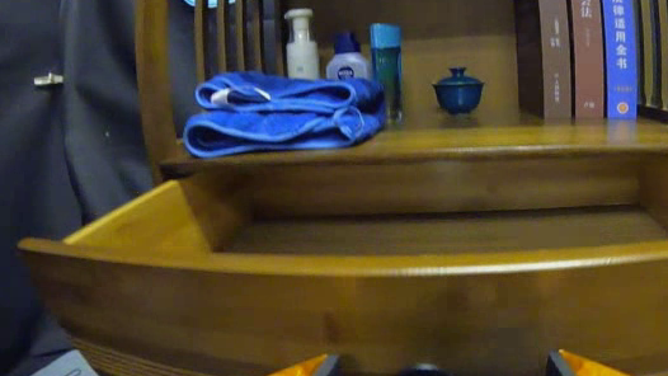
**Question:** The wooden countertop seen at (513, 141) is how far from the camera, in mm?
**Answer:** 312

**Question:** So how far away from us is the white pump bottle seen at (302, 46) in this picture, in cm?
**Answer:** 53.4

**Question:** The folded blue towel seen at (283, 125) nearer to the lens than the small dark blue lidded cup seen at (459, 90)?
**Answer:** yes

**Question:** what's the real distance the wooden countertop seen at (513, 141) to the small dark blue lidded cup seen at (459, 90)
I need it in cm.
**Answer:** 21.2

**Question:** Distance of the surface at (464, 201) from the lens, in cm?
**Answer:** 43.8

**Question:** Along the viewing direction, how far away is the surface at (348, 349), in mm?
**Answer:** 170

